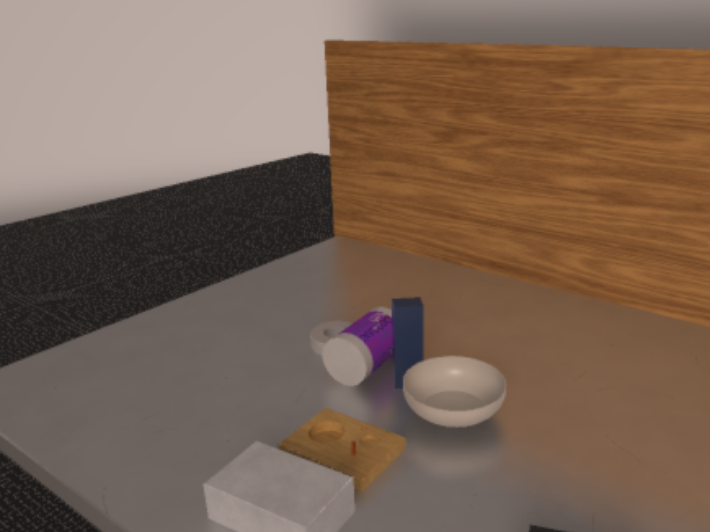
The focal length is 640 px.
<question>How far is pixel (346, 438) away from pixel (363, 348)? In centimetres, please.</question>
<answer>12.8 cm</answer>
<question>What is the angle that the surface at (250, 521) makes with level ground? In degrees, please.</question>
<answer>90 deg</answer>
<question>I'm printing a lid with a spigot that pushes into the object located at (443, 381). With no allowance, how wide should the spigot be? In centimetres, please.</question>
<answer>11.4 cm</answer>
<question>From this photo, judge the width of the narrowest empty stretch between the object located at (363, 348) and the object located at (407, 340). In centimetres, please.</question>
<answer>1.2 cm</answer>
